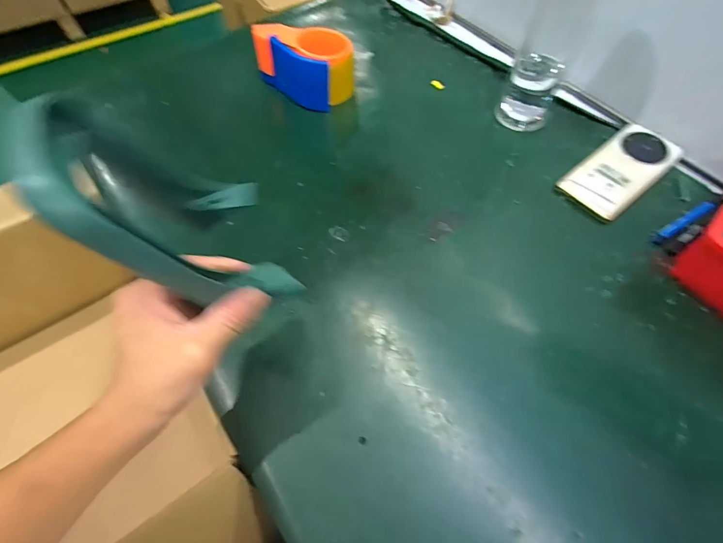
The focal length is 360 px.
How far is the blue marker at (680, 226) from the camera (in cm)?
41.5
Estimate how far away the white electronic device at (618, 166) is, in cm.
44.9
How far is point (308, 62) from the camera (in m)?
0.49
